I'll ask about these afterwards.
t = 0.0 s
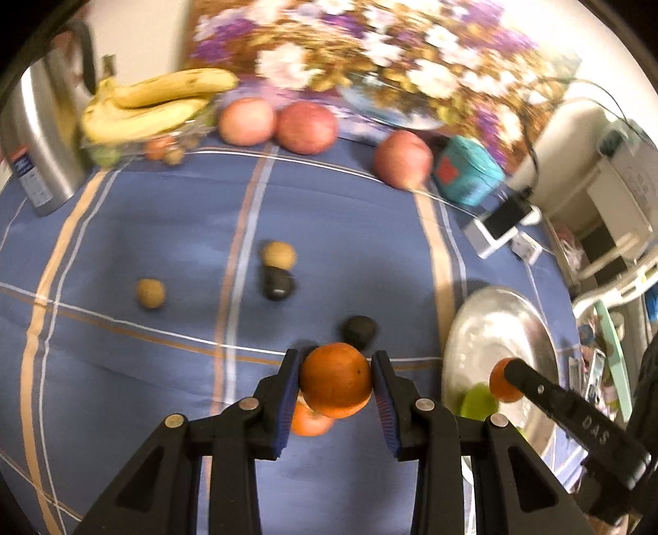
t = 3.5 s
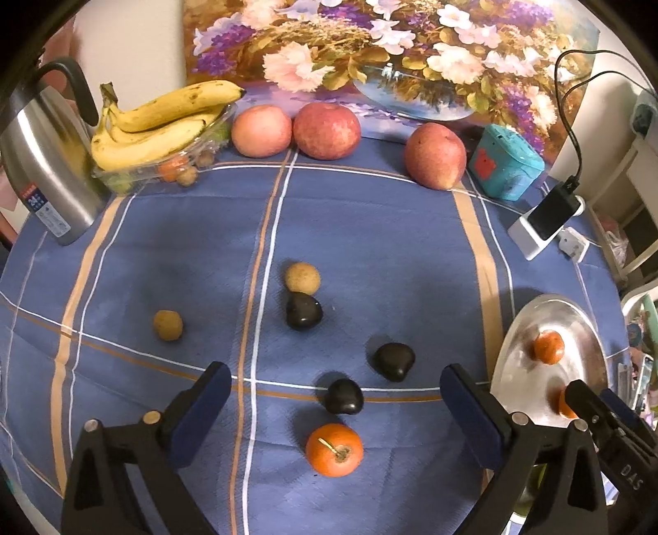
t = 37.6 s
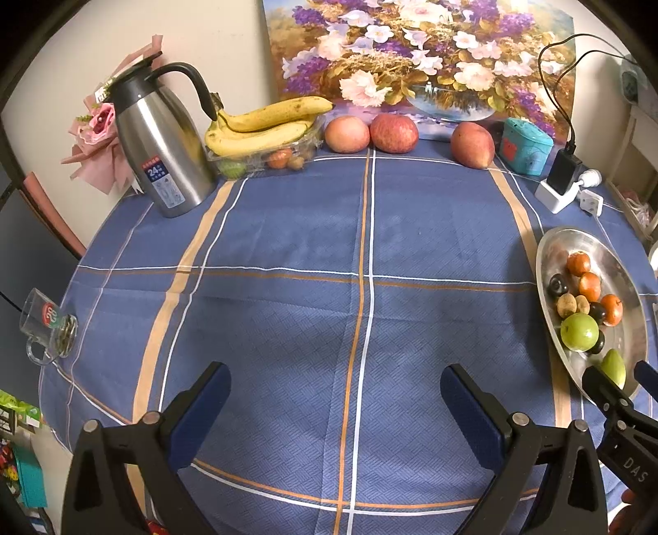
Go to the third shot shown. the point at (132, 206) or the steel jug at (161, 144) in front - the steel jug at (161, 144)
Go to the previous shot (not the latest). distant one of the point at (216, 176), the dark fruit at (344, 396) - the point at (216, 176)
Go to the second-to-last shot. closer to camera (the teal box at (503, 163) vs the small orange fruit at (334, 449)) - the small orange fruit
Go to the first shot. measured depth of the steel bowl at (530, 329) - 261 mm
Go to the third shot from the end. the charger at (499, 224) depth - 273 mm
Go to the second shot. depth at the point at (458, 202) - 259 mm
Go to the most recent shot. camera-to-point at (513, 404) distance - 161 mm
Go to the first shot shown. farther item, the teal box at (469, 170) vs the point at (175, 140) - the teal box at (469, 170)
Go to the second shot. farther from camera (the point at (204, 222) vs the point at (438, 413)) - the point at (204, 222)
